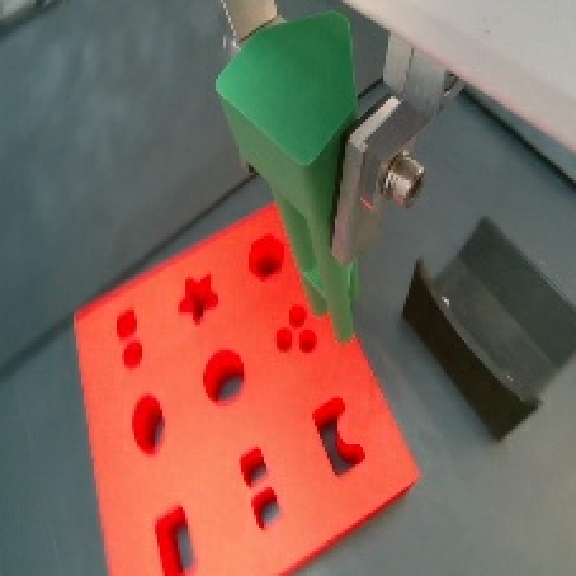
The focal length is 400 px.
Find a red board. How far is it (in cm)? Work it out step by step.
Pixel: (201, 402)
Edges: (98, 488), (360, 347)
Apparent size = √((360 − 98)² + (488 − 347)²) = 298 px
True size ≈ 22.8 cm
Distance from the camera = focal length × true size ÷ apparent size = 400 × 22.8 ÷ 298 = 30.6 cm
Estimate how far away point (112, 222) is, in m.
0.433
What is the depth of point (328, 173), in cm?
12.2
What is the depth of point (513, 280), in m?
0.376
